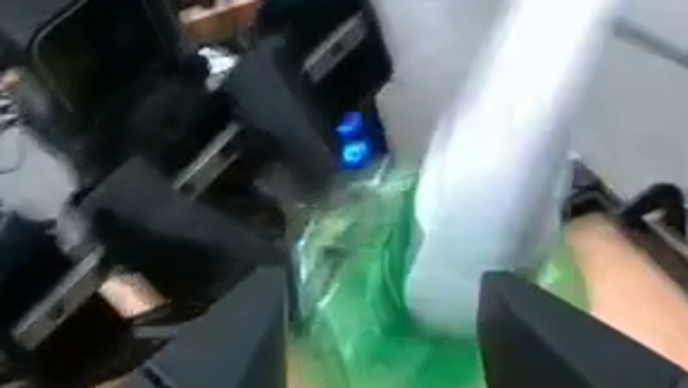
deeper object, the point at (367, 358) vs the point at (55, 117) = point at (55, 117)
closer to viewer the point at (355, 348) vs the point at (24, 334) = point at (355, 348)
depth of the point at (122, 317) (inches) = 11
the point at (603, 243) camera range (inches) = 30
